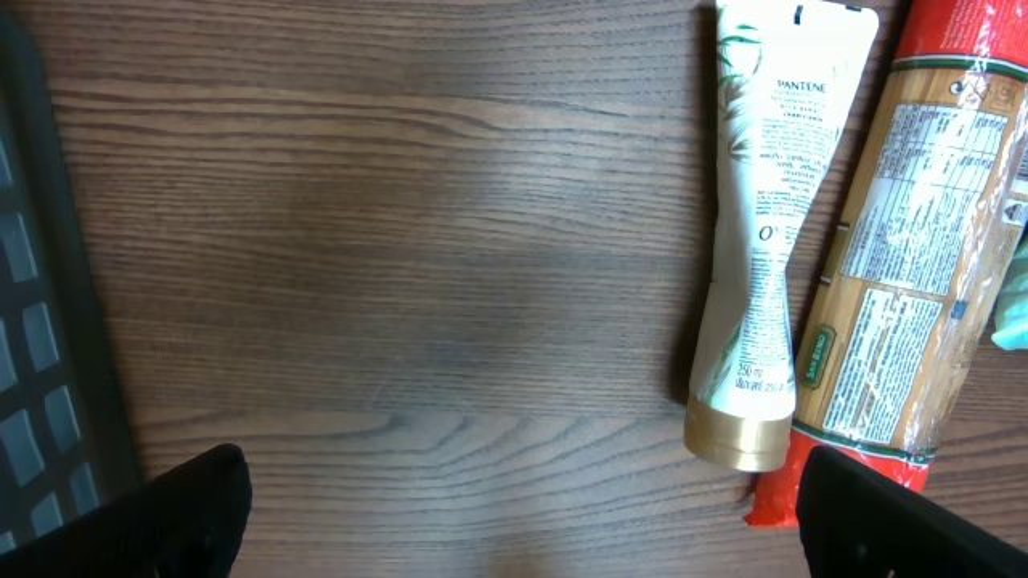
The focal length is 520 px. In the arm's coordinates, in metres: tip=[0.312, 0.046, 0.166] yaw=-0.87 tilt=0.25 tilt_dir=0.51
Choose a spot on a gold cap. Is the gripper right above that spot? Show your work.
Gold cap: at (736, 442)
Going straight down, the gripper lands at: (498, 283)
Offset right in the image ≈ 0.107 m
Offset up in the image ≈ -0.063 m
Image right, in the arm's axes = (cos(yaw), sin(yaw)) = (cos(-0.87), sin(-0.87)) = (0.645, -0.764)
Image up, in the arm's axes = (-sin(yaw), cos(yaw)) = (0.764, 0.645)
Move = offset right · image right + offset up · image up = 0.107 · (0.645, -0.764) + (-0.063) · (0.764, 0.645) = (0.021, -0.122) m
Goal = tip + move = (0.312, 0.046) + (0.021, -0.122) = (0.333, -0.076) m
Length of the move = √(0.021² + (-0.122)²) = 0.124 m
Lined up (within 0.02 m)? 0.124 ≥ 0.02, so no
